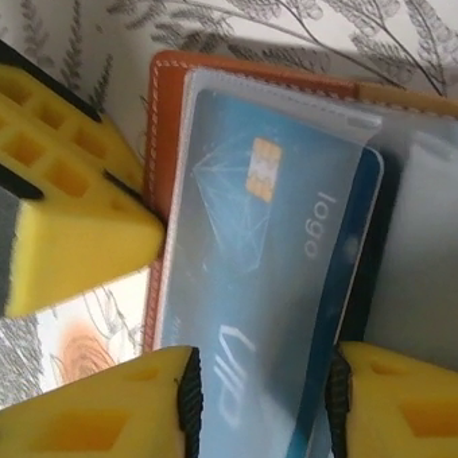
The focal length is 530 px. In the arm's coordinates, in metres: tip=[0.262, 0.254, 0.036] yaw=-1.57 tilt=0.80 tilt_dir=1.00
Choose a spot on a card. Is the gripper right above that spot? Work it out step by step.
Card: pixel (266, 249)
Where the gripper would land: (293, 353)
Gap right in the picture ≈ -0.007 m
Gap up in the picture ≈ 0.018 m
Picture right, in the arm's axes = (cos(yaw), sin(yaw)) = (cos(-1.57), sin(-1.57)) = (0.001, -1.000)
Picture up, in the arm's axes = (-sin(yaw), cos(yaw)) = (1.000, 0.001)
Move = gap right · picture right + gap up · picture up = -0.007 · (0.001, -1.000) + 0.018 · (1.000, 0.001) = (0.018, 0.007) m
New position = tip + move = (0.262, 0.254) + (0.018, 0.007) = (0.280, 0.261) m
Length of the move = √(0.018² + 0.007²) = 0.019 m
Lined up (within 0.02 m)? 0.019 < 0.02, so yes
